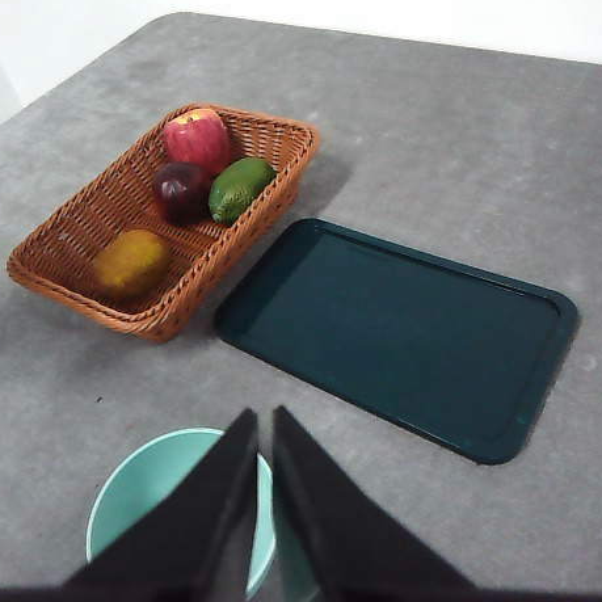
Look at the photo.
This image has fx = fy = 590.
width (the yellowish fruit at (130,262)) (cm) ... 7.3
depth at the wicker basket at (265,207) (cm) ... 53.2
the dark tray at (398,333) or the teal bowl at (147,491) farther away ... dark tray
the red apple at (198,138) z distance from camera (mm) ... 607
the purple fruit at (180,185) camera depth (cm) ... 57.3
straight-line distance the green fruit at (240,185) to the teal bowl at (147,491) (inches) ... 11.5
